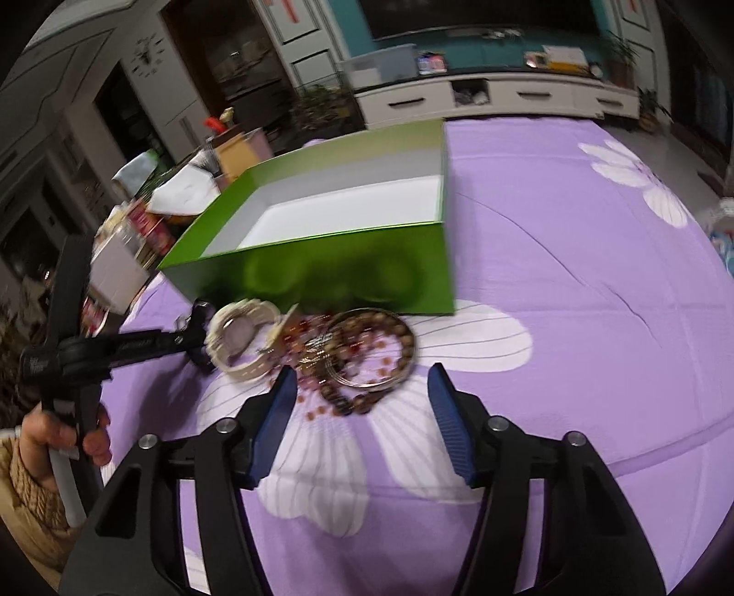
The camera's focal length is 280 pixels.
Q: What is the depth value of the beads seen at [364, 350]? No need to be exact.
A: 18cm.
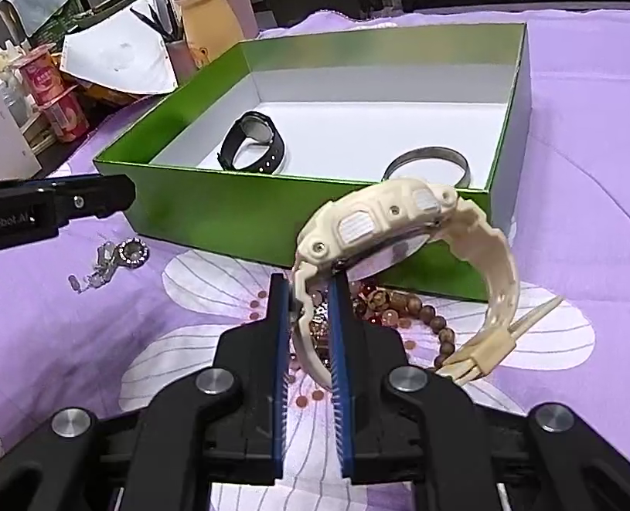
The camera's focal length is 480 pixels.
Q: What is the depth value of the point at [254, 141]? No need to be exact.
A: 42cm.
